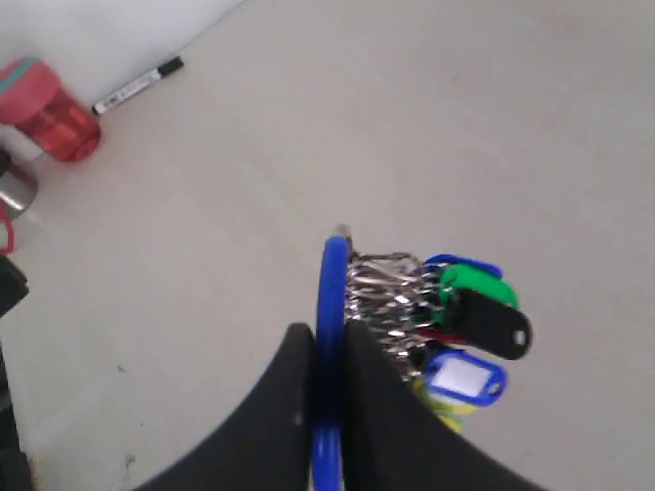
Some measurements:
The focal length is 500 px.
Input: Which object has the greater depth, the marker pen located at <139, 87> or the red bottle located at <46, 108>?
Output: the marker pen
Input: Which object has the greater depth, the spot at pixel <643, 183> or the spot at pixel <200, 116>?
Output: the spot at pixel <200, 116>
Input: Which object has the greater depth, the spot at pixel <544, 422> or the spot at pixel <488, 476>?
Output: the spot at pixel <544, 422>
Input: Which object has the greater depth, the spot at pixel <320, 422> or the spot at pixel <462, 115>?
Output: the spot at pixel <462, 115>
